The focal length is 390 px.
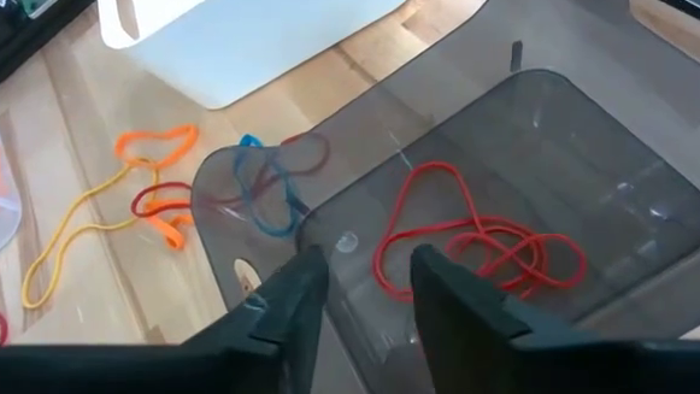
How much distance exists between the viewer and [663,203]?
178mm

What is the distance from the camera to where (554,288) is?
0.584 feet

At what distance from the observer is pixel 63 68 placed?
370 mm

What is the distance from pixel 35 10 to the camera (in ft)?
1.25

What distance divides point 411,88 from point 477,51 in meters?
0.04

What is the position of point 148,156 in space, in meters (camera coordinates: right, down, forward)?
(-0.153, -0.031, 0.291)

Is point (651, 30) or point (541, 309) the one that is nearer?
point (541, 309)

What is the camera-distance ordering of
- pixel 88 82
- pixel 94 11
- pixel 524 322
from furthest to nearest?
pixel 94 11 → pixel 88 82 → pixel 524 322

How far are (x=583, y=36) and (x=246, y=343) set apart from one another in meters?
0.24

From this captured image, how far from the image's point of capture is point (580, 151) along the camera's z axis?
0.20 m

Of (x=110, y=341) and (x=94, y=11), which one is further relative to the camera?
(x=94, y=11)

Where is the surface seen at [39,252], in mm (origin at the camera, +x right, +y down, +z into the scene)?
(-241, 43, 293)

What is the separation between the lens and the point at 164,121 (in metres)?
0.30

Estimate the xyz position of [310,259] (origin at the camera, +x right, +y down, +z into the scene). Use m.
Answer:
(-0.010, 0.015, 0.093)

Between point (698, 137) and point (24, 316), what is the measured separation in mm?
420

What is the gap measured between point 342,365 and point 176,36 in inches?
7.82

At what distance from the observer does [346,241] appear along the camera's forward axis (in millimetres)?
217

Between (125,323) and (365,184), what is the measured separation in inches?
7.00

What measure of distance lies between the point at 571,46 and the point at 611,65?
0.02 meters

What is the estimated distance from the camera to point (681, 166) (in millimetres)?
179

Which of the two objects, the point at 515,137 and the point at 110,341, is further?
the point at 110,341

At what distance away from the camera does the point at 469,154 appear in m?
0.21

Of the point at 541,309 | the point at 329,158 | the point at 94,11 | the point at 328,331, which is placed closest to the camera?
the point at 541,309
